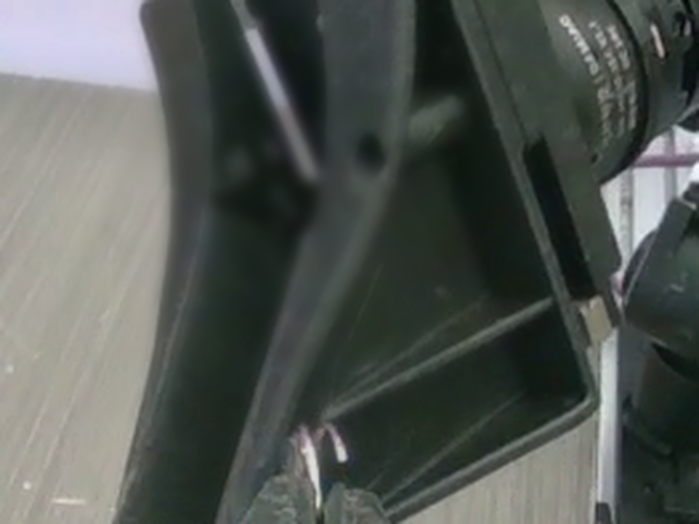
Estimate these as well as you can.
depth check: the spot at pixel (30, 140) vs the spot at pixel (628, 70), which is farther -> In this photo, of the spot at pixel (30, 140) and the spot at pixel (628, 70), the more distant one is the spot at pixel (30, 140).
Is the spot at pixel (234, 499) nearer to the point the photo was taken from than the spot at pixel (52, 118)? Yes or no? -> Yes.
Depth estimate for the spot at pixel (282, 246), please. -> The spot at pixel (282, 246) lies at roughly 24 cm from the camera.
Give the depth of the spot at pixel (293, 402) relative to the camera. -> The camera sees the spot at pixel (293, 402) at a depth of 19 cm.
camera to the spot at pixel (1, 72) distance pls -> In this image, the depth of the spot at pixel (1, 72) is roughly 89 cm.
